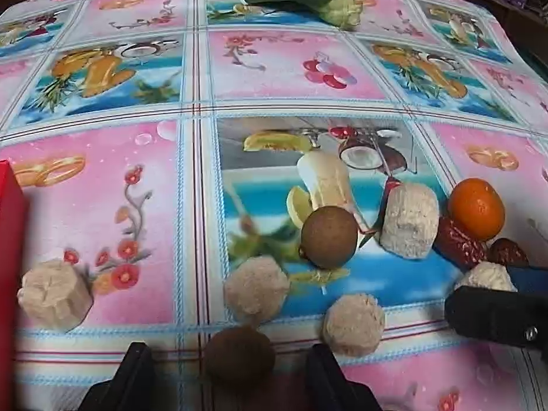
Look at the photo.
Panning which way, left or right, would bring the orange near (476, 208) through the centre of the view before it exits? Right.
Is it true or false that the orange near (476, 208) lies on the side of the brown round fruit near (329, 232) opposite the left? True.
